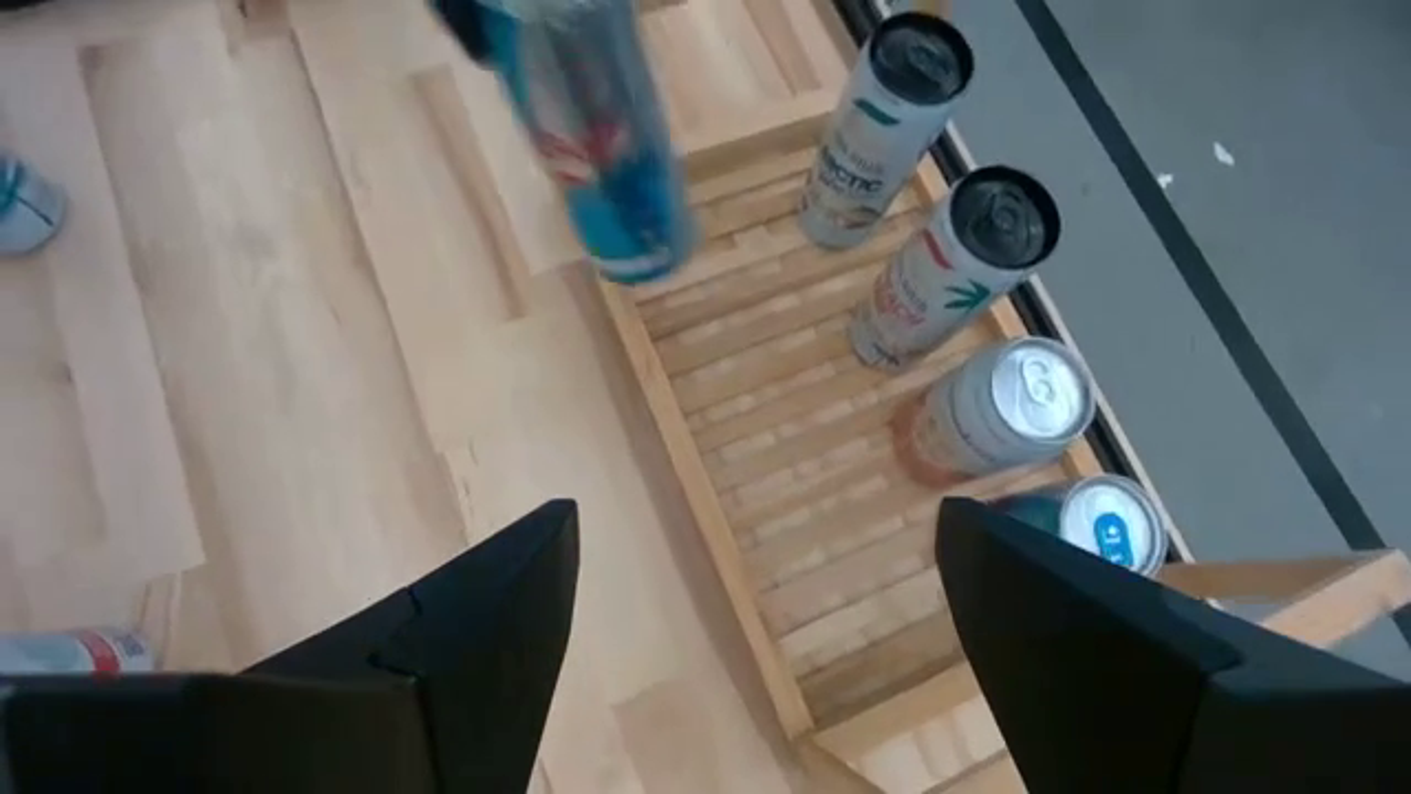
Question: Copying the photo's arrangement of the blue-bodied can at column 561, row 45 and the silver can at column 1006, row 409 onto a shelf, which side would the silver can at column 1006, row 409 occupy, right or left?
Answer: Right.

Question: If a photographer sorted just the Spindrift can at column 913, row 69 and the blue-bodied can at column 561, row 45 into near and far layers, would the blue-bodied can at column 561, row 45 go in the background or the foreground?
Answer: The foreground.

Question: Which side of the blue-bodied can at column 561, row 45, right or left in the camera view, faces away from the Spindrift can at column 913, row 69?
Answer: Left.

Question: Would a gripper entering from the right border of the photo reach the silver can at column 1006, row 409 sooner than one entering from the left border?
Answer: Yes.

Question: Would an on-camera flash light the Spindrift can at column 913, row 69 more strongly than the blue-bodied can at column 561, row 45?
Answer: No.

